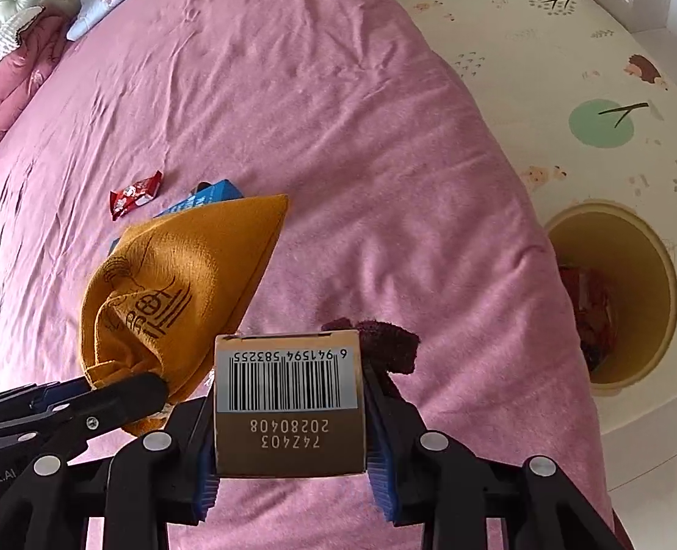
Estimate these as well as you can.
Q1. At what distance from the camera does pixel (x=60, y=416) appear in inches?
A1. 3.9

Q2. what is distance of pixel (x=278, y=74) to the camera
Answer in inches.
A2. 17.1

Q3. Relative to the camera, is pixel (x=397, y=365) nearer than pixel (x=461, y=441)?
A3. Yes

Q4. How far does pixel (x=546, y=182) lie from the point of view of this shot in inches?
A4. 30.5

